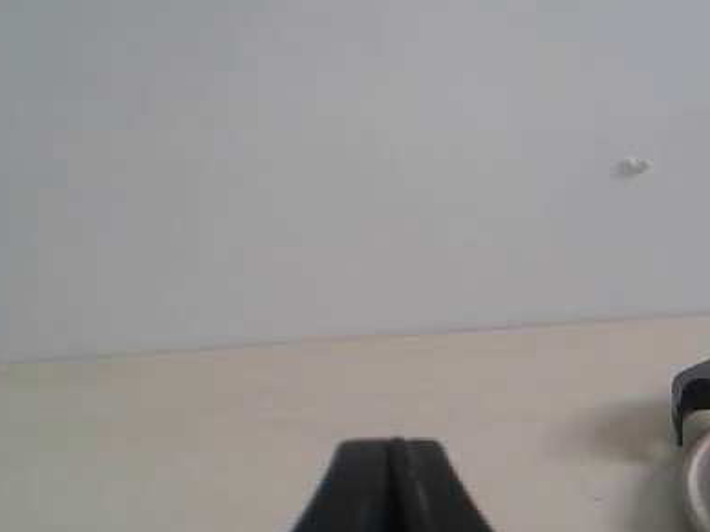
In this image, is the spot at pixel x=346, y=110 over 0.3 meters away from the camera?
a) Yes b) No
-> a
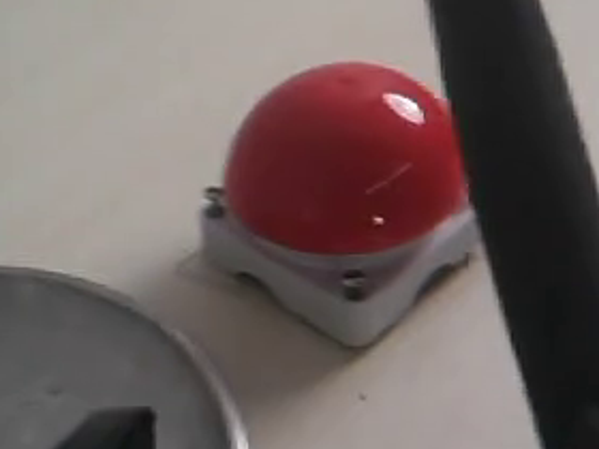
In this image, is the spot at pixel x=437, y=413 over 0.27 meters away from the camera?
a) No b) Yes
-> b
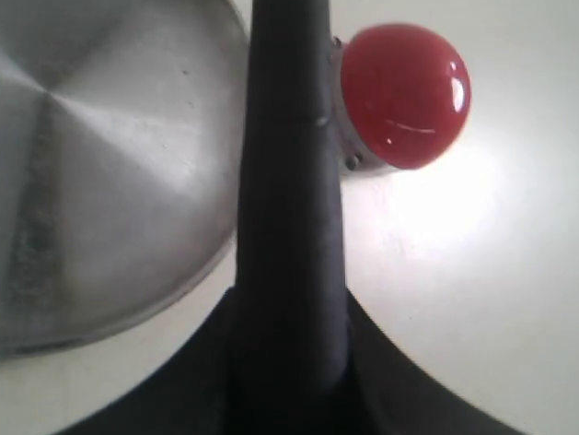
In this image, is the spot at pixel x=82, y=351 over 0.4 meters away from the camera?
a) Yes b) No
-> b
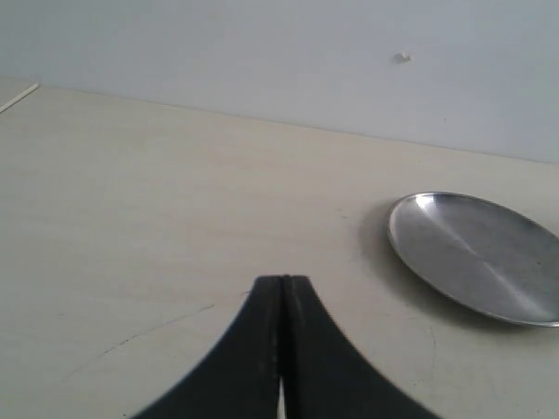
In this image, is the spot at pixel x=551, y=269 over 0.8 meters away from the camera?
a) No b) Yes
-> a
